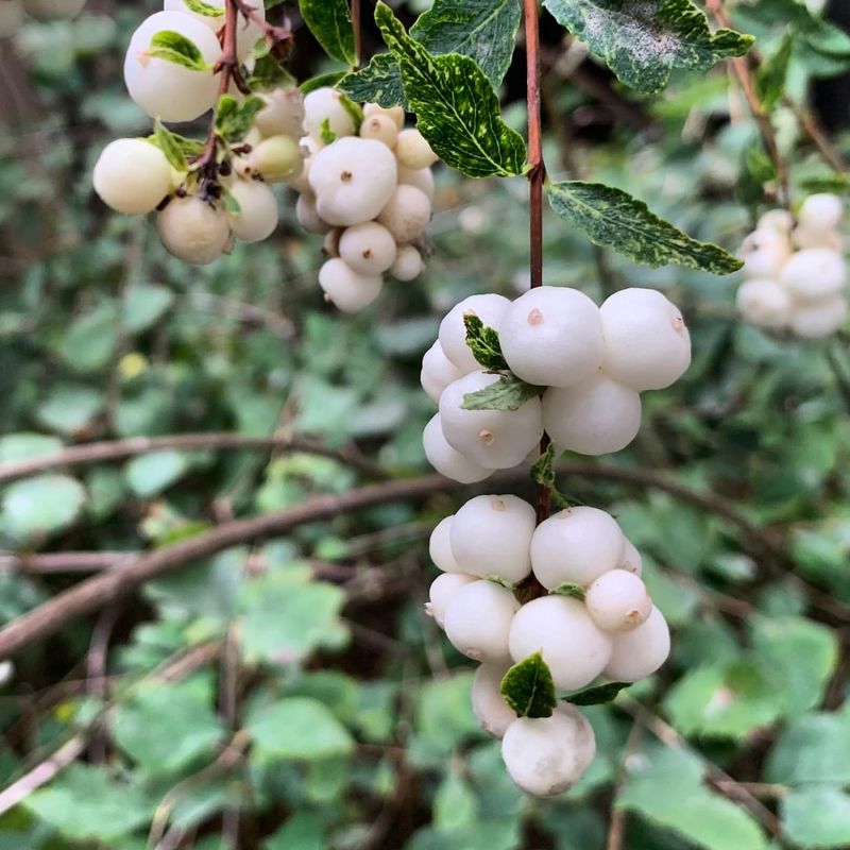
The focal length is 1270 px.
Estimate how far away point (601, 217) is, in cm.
14.8
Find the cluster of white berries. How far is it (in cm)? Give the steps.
Location: (544, 621)
Edge pixels: (516, 497), (576, 780)
Size in pixels = √((576 − 516)² + (780 − 497)²) = 289 px
True size ≈ 3.2 cm
Depth = focal length × true size ÷ size in pixels = 1270 × 3.2 ÷ 289 = 14.1 cm
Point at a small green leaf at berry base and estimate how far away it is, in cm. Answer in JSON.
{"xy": [530, 687], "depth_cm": 13.4}
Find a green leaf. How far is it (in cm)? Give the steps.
Location: (634, 227)
Edge pixels: (547, 191), (736, 270)
Size in pixels = √((736 − 547)² + (270 − 191)²) = 205 px
True size ≈ 2.3 cm
Depth = focal length × true size ÷ size in pixels = 1270 × 2.3 ÷ 205 = 14.2 cm
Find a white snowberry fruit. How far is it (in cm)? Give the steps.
Location: (170, 77)
Edge pixels: (165, 12), (177, 120)
Size in pixels = √((177 − 165)² + (120 − 12)²) = 109 px
True size ≈ 1.4 cm
Depth = focal length × true size ÷ size in pixels = 1270 × 1.4 ÷ 109 = 16.3 cm
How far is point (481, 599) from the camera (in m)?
0.140
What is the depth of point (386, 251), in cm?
17.4
